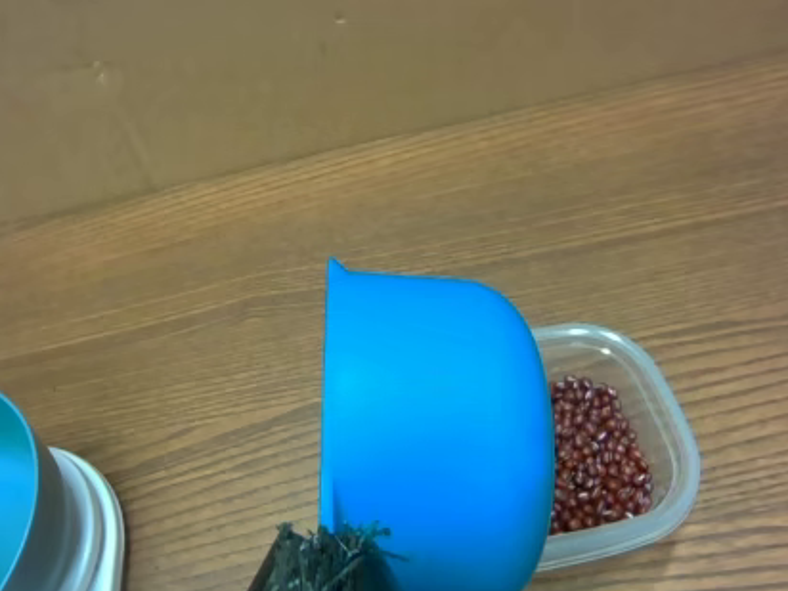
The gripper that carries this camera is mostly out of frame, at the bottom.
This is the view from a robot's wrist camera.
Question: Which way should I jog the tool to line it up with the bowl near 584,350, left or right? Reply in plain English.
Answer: Relative to my fingers, the bowl near 584,350 is on my right.

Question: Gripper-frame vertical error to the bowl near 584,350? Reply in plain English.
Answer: The TCP, moving up or down in the gripper's frame to center on the bowl near 584,350, needs to go 7.1 cm down.

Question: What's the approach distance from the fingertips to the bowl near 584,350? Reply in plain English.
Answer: The fingertips would come level with the bowl near 584,350 after a forward move of 22.7 cm.

